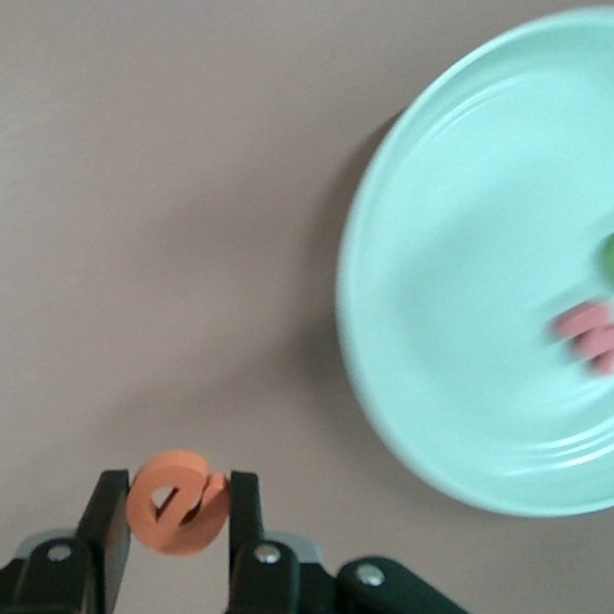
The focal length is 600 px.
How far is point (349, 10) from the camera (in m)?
0.234
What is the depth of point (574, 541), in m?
0.280
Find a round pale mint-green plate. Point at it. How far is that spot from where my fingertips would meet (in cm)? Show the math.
Where the fingertips would meet: pixel (181, 509), depth ≈ 16.4 cm
Round pale mint-green plate: pixel (566, 134), depth ≈ 24.5 cm
Ahead = object depth - fingertip depth = 24.5 - 16.4 = 8.1 cm
Right of the fingertips ≈ 15.3 cm
Down from the fingertips ≈ -12.4 cm
Distance = √(ahead² + right² + down²) = √(8.1² + 15.3² + (-12.4)²) = 21.3 cm
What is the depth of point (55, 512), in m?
0.252
